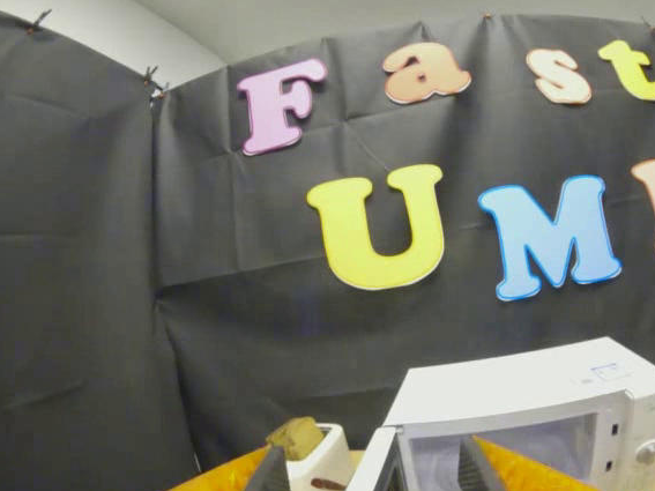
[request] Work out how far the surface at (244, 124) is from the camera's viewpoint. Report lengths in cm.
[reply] 108.6
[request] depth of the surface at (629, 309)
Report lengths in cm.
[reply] 70.4
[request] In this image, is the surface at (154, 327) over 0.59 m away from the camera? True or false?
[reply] true
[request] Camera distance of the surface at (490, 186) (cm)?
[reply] 86.7
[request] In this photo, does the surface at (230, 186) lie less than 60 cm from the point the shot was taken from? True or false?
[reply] false
